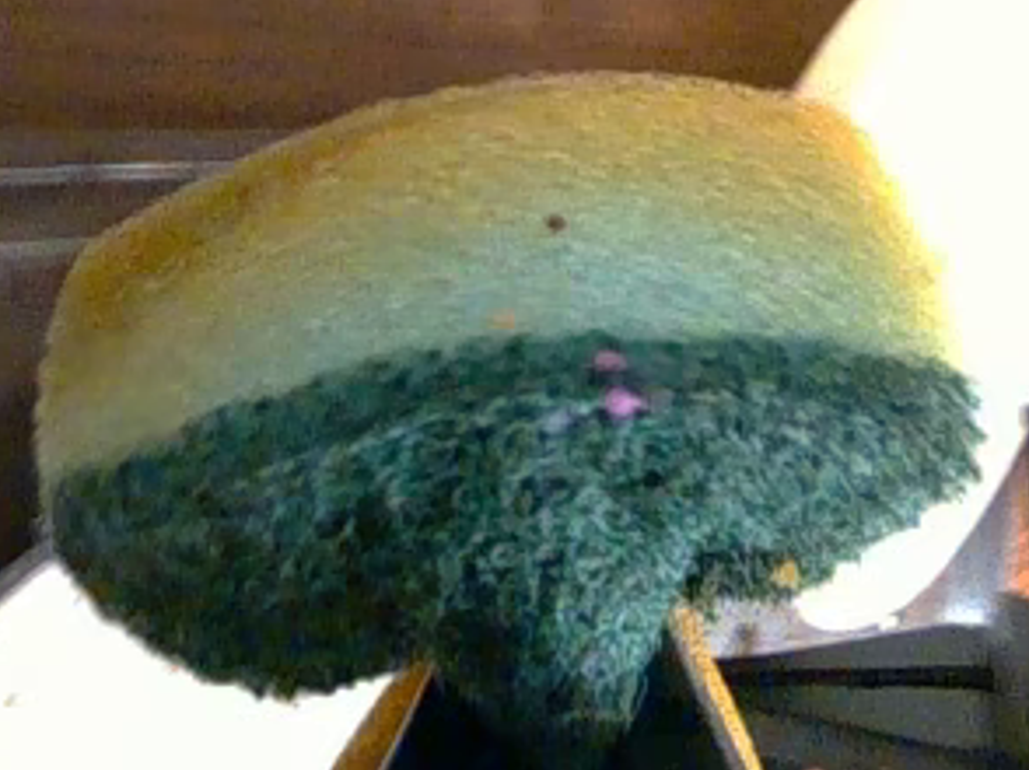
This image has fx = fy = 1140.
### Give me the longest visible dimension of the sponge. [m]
0.056 m

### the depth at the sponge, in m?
0.064 m

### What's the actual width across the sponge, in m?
0.040 m

